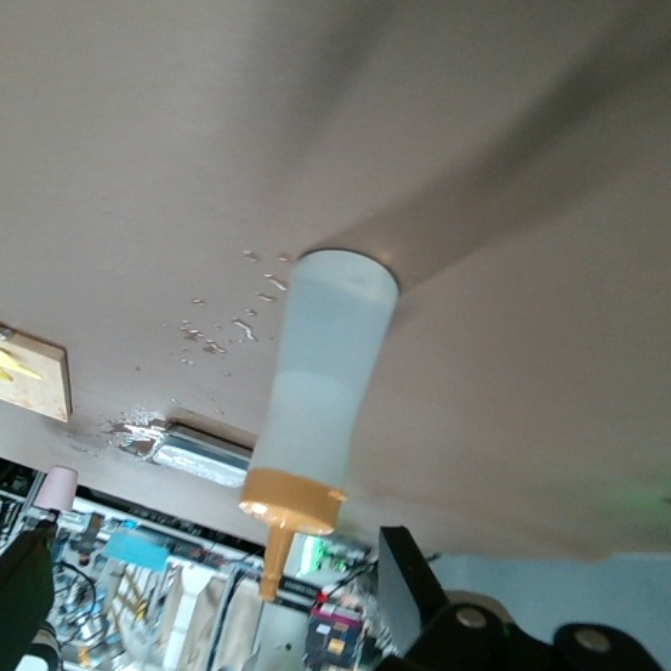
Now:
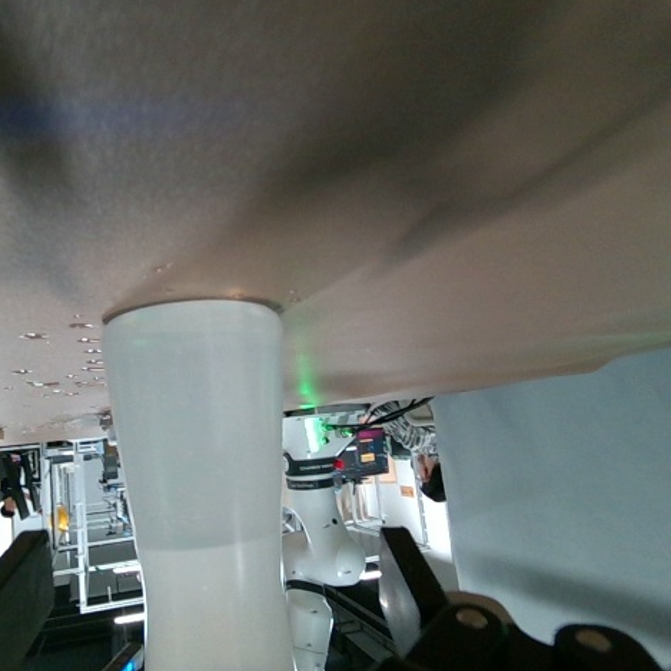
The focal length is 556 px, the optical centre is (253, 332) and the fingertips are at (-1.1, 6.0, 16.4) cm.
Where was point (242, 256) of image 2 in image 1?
[410, 222]
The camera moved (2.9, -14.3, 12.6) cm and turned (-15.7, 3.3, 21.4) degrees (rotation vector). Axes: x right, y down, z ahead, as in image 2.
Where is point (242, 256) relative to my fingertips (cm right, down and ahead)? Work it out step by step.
Match in image 1: (410, 222)
Lens distortion: small
Corrected for the turn = (410, 222) rotated by (15.7, -3.3, -21.4) degrees = (306, 5)
Shift in y = 5 - 256 = -251 px
Pixels from centre = 5 - 332 = -327 px
Depth = (focal length × move down - pixels from centre × move ahead) / shift = (556 × (-14.3) - (-327) × 12.6) / (-251) = (-7950.8 - (-4120.2)) / (-251) = -3830.6 / (-251) = 15.3 cm
Right of the camera = (x - centre x) × depth / focal length = (242 - 253) × 15.3 / 556 = -0.3 cm
Down from the camera = (y - centre y) × depth / focal length = (256 - 332) × 15.3 / 556 = -2.1 cm
From the fingertips = (right, down, depth) - fingertips = (-0.3, -2.1, 15.3) - (-1.1, 6.0, 16.4) = (0.8, -8.1, -1.1) cm
Would the fingertips close on that exact spot? no
